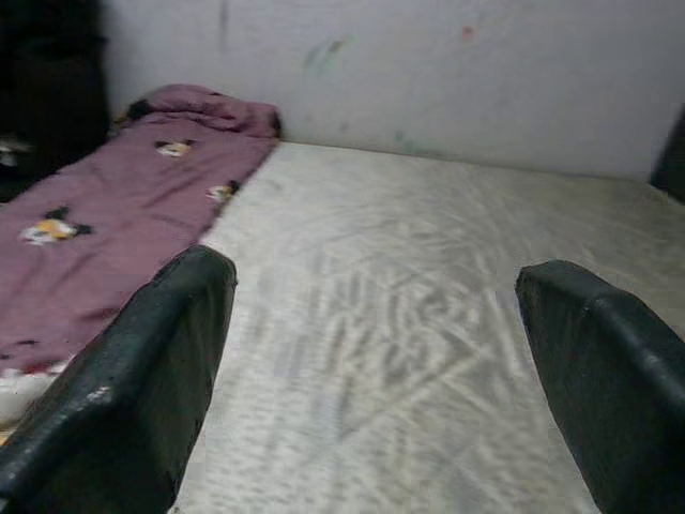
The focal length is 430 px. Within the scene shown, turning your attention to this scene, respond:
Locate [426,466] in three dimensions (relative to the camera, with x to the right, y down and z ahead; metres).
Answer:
(0.095, 0.244, 0.495)

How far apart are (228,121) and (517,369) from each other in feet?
3.585

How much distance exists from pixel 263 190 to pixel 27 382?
69.7 cm

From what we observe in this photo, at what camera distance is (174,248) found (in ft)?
2.639

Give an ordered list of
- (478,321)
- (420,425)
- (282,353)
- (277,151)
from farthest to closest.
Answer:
(277,151)
(478,321)
(282,353)
(420,425)

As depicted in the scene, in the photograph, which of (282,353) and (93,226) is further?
(93,226)

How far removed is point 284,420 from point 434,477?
185 mm

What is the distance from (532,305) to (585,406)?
1.00 inches

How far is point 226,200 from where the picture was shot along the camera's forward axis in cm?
101.7

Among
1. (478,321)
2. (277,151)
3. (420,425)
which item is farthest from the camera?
(277,151)

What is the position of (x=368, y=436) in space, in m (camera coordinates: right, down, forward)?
(0.030, 0.221, 0.523)

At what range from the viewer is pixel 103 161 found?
1087 mm

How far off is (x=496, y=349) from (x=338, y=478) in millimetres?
329

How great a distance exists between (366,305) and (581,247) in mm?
584

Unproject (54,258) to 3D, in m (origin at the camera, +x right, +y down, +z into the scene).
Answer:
(-0.498, 0.011, 0.749)

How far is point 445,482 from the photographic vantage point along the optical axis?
48.1cm

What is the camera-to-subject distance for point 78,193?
3.107ft

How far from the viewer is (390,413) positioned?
1.816 feet

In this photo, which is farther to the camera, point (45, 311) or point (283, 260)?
point (283, 260)

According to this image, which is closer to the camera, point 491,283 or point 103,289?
point 103,289

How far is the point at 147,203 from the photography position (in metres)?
0.927

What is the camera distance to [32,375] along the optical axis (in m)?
0.510

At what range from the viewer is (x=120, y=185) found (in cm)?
99.0
